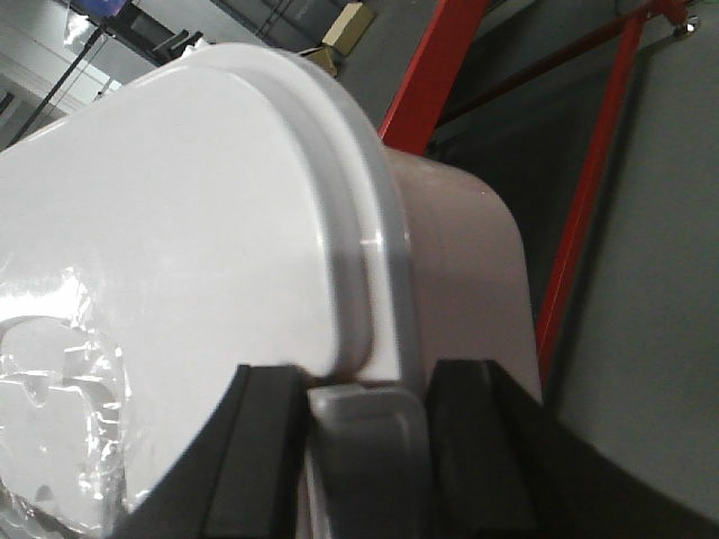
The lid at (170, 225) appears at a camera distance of 14.6 centimeters.
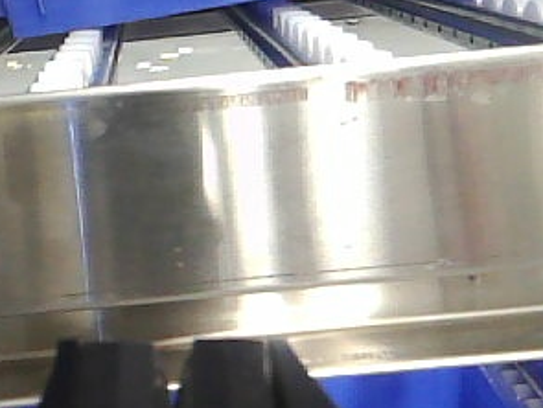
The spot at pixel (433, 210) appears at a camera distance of 27.8 centimeters.
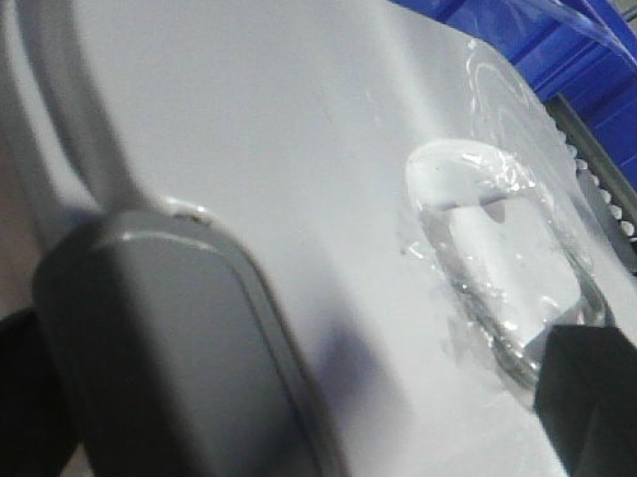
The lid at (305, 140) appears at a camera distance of 14.8 centimeters.
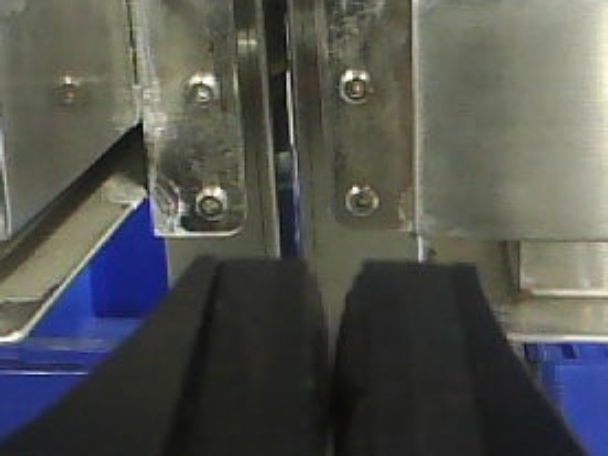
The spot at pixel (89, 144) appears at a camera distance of 37.5 centimeters.
